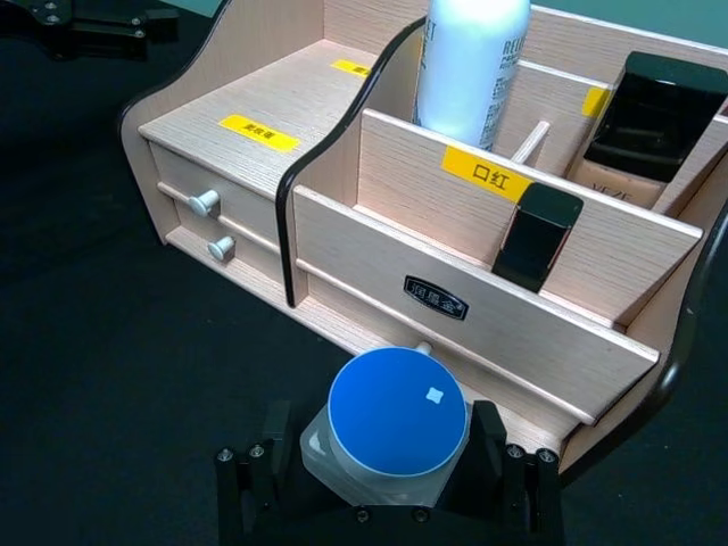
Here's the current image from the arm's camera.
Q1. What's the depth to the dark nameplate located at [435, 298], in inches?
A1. Approximately 7.6 in.

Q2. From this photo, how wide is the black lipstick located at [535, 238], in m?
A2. Approximately 0.019 m.

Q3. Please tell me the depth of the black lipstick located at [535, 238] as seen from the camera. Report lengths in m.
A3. Approximately 0.158 m.

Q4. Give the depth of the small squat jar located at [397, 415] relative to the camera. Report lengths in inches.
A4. Approximately 6.7 in.

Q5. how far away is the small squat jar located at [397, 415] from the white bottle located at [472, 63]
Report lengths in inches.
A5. Approximately 5.8 in.

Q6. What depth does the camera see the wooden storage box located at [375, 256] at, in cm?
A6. Approximately 20.0 cm.

